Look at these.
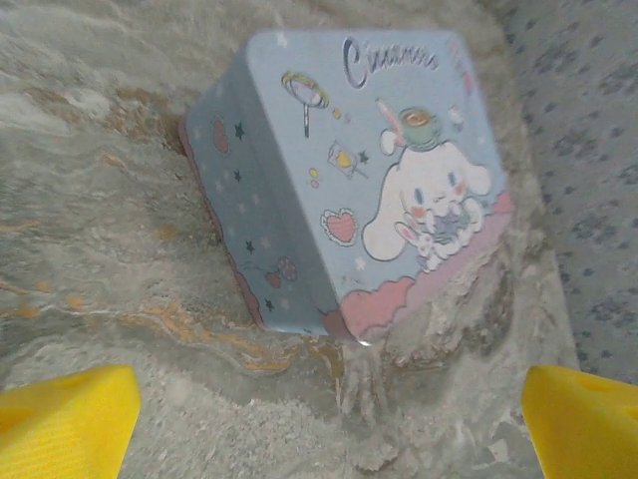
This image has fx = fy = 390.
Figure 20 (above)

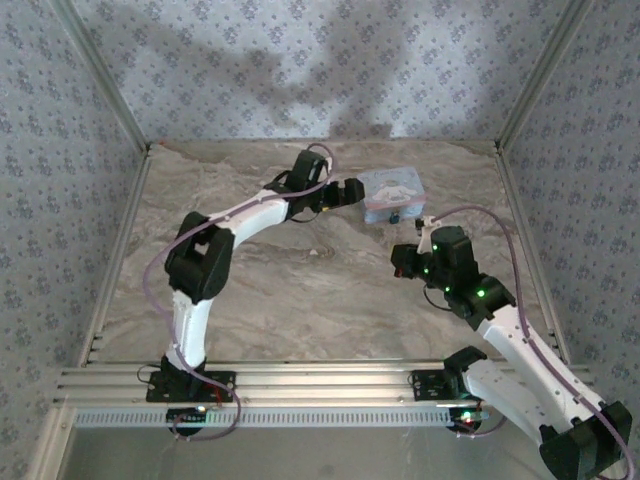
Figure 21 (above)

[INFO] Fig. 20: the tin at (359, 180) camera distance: 6.6 inches
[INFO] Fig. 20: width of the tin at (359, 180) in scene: 5.0 inches
